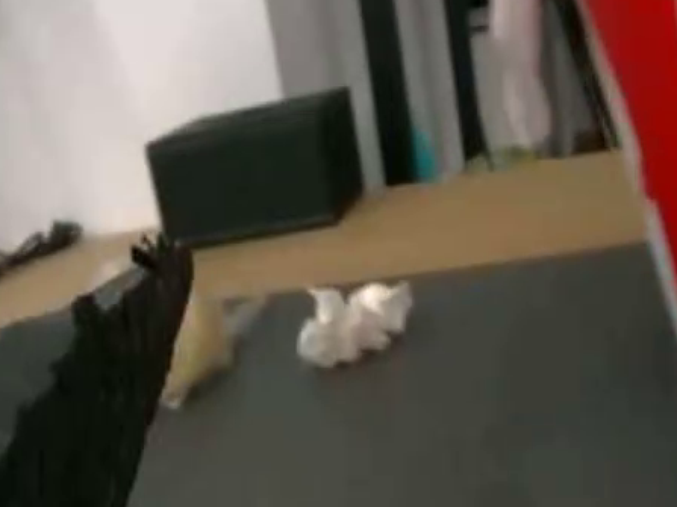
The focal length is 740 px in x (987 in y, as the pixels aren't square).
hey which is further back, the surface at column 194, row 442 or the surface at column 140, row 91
The surface at column 140, row 91.
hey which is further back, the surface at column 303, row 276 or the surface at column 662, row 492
The surface at column 303, row 276.
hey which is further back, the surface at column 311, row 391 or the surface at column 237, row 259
The surface at column 237, row 259.
